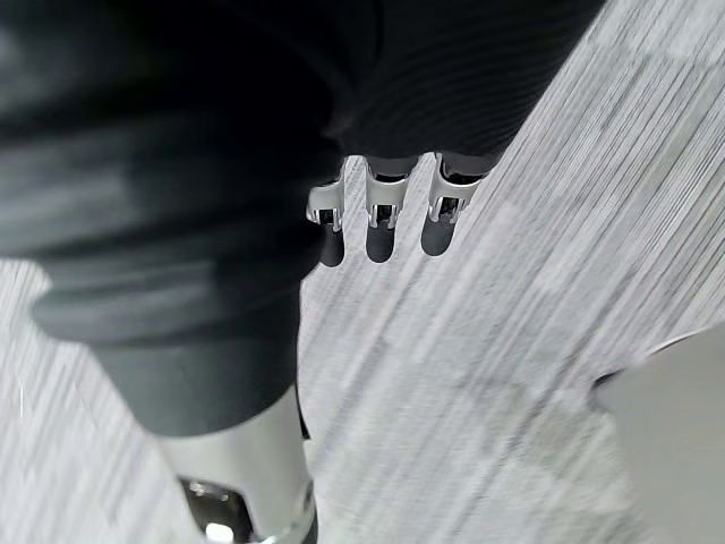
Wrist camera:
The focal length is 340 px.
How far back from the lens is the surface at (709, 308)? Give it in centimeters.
Its depth is about 41.1 cm.
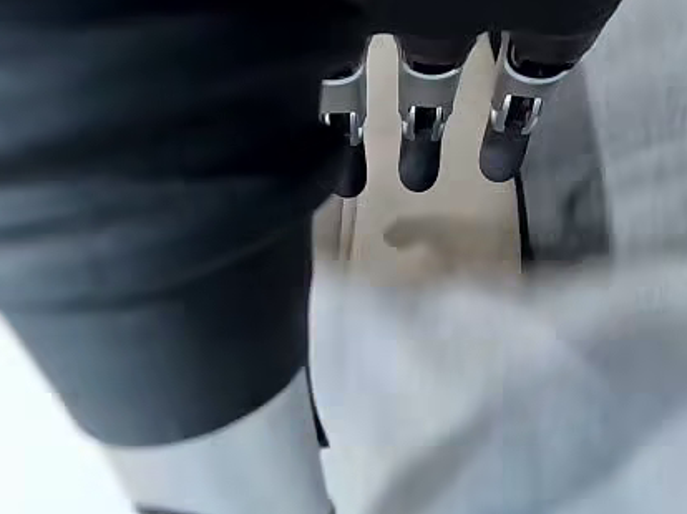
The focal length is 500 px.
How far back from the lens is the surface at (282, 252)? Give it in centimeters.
Its depth is about 6.5 cm.
